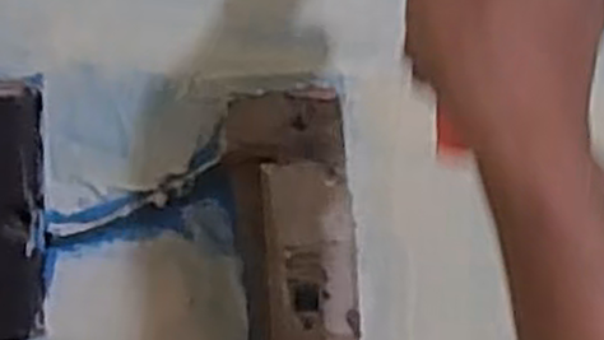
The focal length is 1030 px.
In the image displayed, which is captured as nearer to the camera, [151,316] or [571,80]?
[571,80]

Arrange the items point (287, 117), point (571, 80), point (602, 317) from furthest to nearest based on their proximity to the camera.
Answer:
point (287, 117), point (571, 80), point (602, 317)

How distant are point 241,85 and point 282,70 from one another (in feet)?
0.08

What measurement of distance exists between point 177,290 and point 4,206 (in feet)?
0.36

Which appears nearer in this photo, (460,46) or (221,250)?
(460,46)

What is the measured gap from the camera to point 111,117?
22.41 inches

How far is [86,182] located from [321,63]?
148mm

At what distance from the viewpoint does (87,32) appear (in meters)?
0.56

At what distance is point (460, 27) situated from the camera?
338mm

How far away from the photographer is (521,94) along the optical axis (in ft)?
1.07

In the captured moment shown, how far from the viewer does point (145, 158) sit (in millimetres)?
573

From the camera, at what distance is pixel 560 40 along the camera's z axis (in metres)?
0.34

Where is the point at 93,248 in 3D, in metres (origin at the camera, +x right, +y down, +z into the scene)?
(-0.117, 0.044, 0.576)

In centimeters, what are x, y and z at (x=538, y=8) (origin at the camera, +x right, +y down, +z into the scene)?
(7.9, -5.4, 34.3)

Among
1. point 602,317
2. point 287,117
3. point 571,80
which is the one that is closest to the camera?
point 602,317

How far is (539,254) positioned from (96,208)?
31.8 cm

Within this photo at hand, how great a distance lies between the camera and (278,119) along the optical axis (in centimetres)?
56.0

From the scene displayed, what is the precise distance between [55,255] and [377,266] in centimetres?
18.2

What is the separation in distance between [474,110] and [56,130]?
30.8 centimetres

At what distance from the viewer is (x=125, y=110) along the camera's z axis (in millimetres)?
569

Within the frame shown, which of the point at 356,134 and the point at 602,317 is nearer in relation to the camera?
the point at 602,317

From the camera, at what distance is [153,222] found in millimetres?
576

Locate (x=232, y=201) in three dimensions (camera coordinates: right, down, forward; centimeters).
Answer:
(-3.9, 1.8, 57.7)
